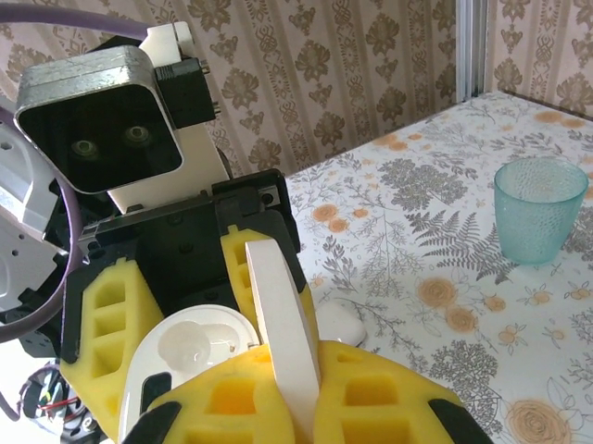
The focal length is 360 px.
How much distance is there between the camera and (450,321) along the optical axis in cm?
36.7

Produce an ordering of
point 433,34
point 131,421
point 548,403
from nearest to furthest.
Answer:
point 131,421, point 548,403, point 433,34

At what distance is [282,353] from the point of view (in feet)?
0.235

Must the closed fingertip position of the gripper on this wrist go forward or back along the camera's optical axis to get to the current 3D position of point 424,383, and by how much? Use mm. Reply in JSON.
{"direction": "back", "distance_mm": 25}

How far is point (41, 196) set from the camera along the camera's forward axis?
0.773 feet

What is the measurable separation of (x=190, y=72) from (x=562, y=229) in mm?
368

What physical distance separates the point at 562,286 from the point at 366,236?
22.5 centimetres

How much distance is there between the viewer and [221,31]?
587 millimetres

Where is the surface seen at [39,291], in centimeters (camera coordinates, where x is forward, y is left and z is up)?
(34.5, 25.1, -6.8)

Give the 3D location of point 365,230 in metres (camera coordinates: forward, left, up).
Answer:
(0.504, -0.092, -0.013)

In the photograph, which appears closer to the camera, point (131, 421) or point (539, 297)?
point (131, 421)

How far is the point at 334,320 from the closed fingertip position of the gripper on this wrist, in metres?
0.296

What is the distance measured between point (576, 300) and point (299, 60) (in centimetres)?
54.7

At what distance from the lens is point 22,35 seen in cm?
49.9

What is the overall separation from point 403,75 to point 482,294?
51.2 cm

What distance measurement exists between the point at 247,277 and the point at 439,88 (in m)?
0.778

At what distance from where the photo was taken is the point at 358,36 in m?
0.660

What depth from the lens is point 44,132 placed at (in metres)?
0.110

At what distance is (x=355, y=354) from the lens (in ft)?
0.264

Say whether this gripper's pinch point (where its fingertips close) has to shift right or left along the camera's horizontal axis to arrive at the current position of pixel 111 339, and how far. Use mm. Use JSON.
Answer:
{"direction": "left", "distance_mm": 62}

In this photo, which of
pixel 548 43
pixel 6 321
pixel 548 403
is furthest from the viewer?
pixel 548 43

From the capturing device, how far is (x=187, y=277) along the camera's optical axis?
169 millimetres

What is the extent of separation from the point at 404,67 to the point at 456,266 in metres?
0.473

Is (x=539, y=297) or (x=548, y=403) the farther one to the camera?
(x=539, y=297)

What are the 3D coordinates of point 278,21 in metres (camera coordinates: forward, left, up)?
(0.606, 0.035, 0.338)

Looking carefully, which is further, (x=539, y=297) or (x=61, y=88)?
(x=539, y=297)

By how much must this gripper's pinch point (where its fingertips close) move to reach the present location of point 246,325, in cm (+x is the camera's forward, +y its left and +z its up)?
(1.6, 1.7, 0.4)
